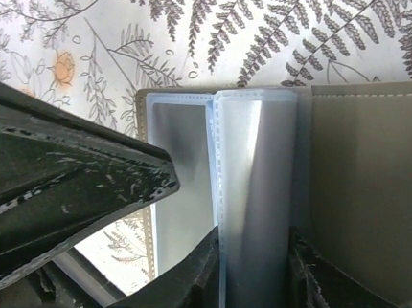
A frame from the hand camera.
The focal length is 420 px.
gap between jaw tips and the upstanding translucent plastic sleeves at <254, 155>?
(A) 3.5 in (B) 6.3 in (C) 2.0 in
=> (C) 2.0 in
